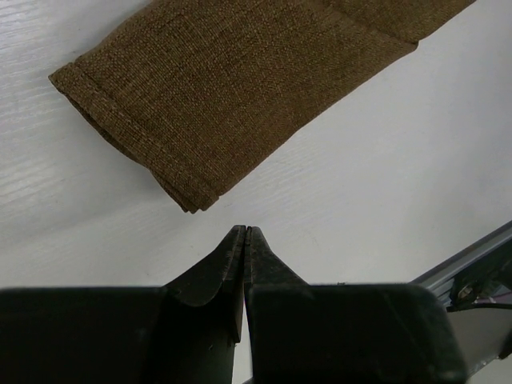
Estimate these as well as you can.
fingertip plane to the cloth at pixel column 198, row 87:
3 cm
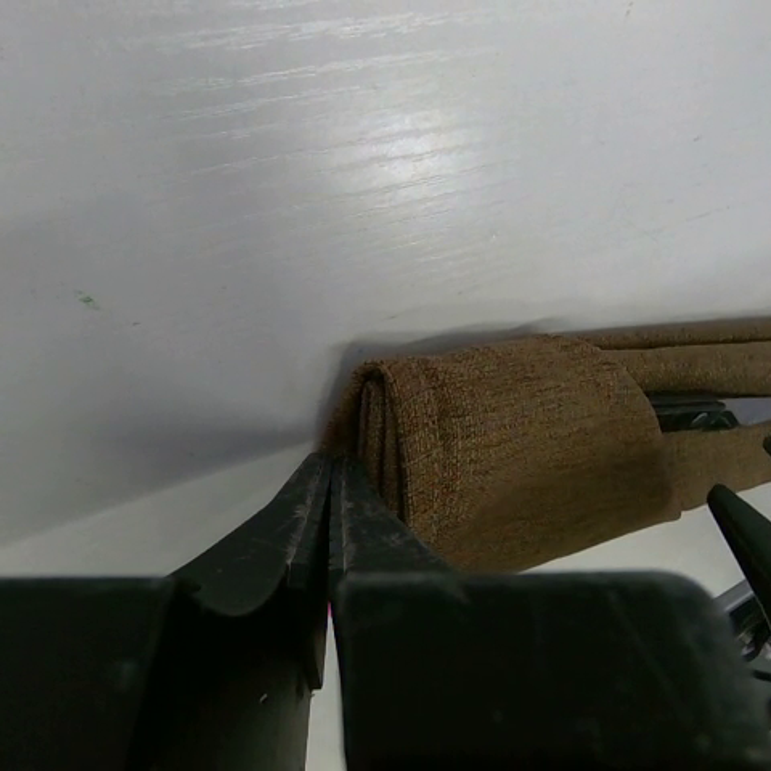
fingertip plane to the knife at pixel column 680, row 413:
4 cm
